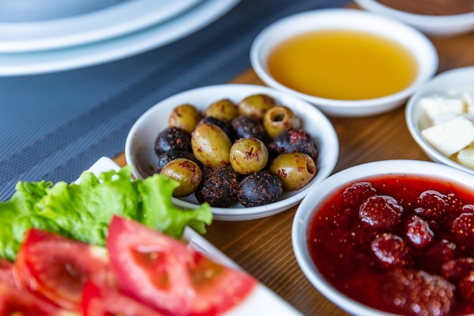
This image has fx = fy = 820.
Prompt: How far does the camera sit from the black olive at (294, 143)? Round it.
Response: 0.38 m

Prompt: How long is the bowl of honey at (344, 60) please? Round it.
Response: 0.11 m

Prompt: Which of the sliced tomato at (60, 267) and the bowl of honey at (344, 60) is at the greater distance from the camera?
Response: the bowl of honey

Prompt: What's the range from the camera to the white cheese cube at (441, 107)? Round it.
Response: 0.41 m

